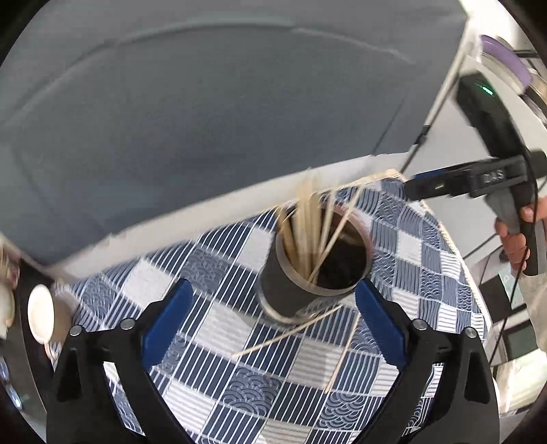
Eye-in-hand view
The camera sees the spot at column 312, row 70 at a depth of 239 millimetres.
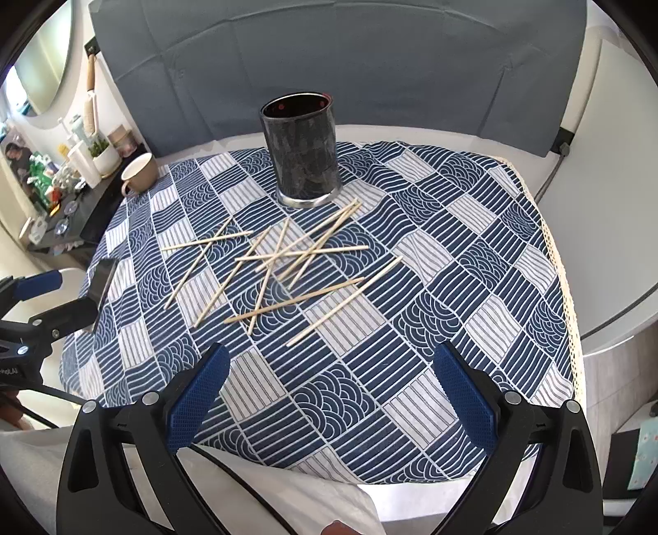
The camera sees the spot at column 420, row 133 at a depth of 509 millimetres.
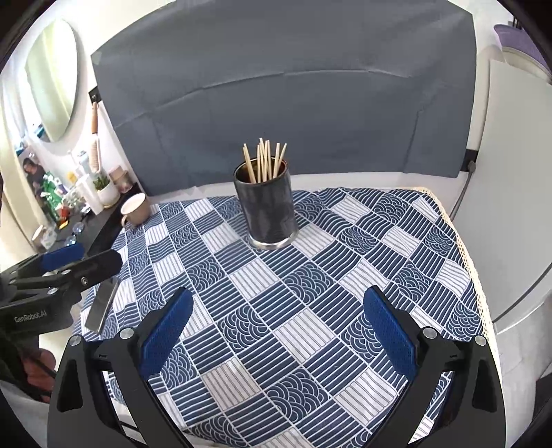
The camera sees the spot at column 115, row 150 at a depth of 569 millimetres.
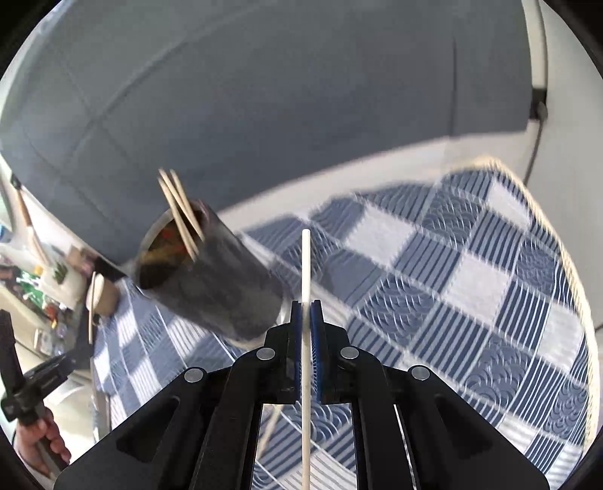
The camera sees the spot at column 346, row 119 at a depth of 307 millimetres.
